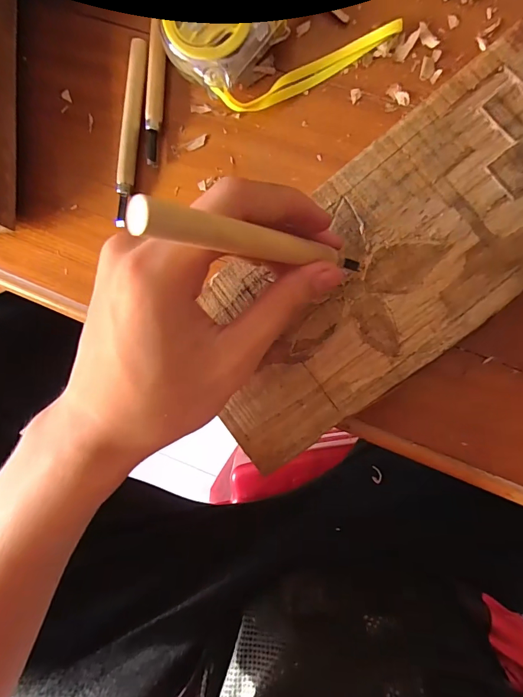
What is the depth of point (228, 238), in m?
0.14
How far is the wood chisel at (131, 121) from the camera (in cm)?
27.4
